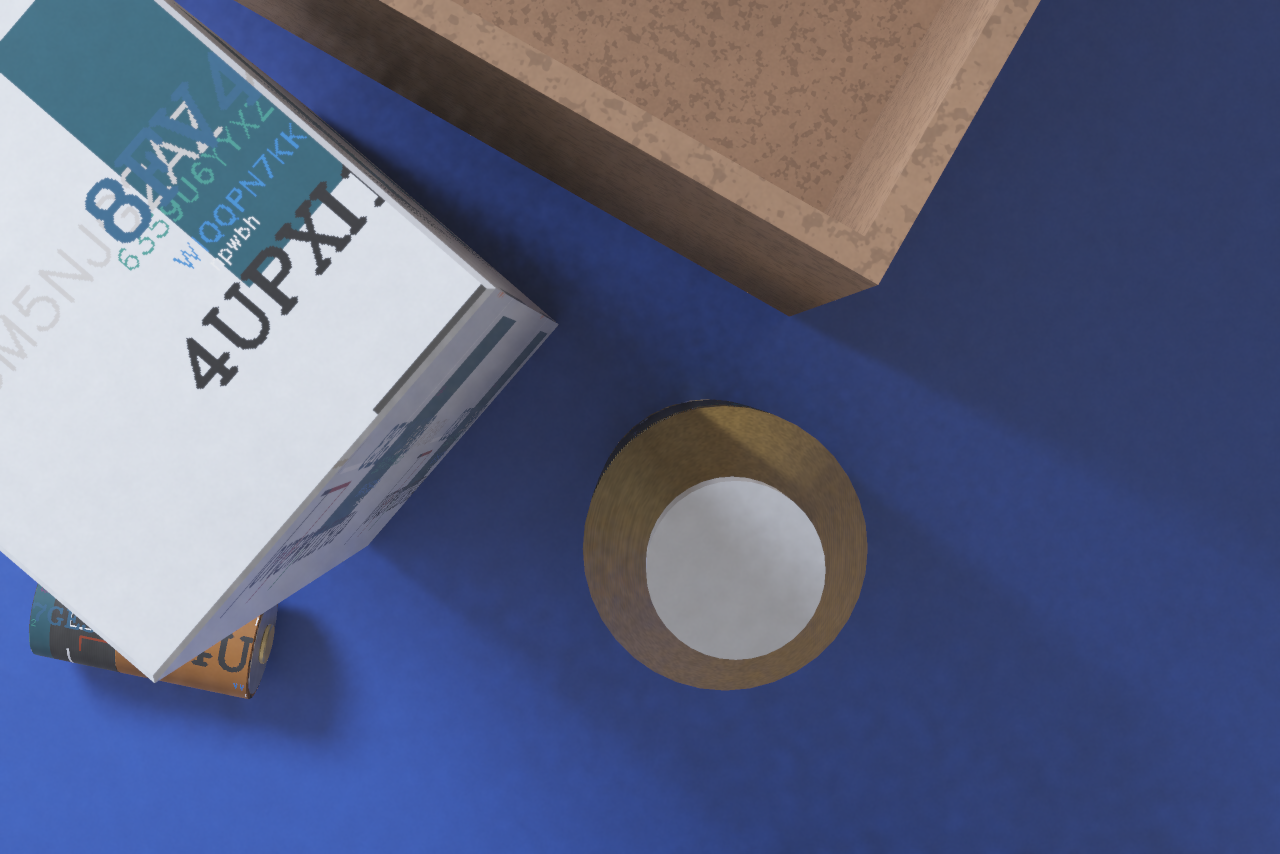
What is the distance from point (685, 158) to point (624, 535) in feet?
0.292

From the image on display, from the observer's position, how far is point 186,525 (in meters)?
0.256

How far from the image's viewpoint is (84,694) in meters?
0.460

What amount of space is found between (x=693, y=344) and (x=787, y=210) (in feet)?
0.561

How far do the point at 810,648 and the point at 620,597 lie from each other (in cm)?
3.7

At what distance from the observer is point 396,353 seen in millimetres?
255

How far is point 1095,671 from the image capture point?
18.13 inches

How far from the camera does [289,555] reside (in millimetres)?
290

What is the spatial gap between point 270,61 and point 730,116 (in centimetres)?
10.8

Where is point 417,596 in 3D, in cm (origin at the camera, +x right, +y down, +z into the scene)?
(-5.2, 4.0, 46.0)

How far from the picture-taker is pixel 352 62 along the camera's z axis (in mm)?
439

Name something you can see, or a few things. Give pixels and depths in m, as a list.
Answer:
- bottle (723, 545): 0.328 m

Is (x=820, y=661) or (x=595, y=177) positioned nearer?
(x=595, y=177)

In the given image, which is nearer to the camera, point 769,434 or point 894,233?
point 894,233

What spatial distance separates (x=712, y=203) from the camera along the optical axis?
1.003 feet

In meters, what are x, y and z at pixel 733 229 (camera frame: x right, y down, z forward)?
(0.016, -0.033, 0.328)

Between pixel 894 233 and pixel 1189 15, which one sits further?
pixel 1189 15

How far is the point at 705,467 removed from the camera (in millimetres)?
349
